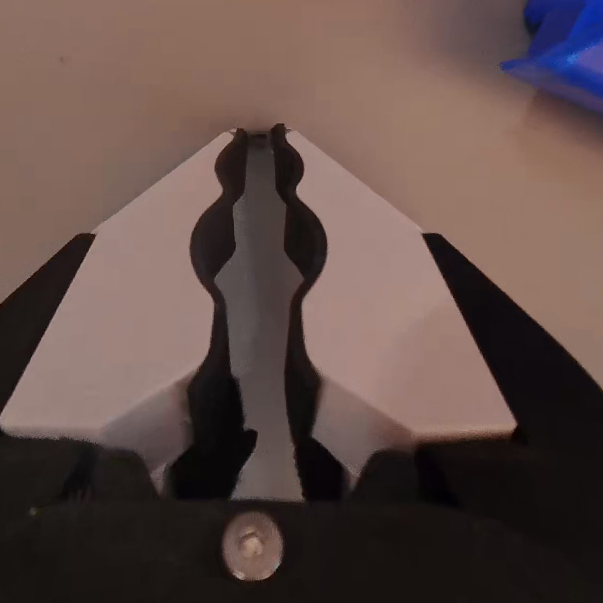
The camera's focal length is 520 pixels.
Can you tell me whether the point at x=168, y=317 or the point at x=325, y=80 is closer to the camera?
point at x=168, y=317
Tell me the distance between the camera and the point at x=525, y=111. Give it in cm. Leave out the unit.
15.0
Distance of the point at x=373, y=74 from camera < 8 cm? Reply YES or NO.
NO.
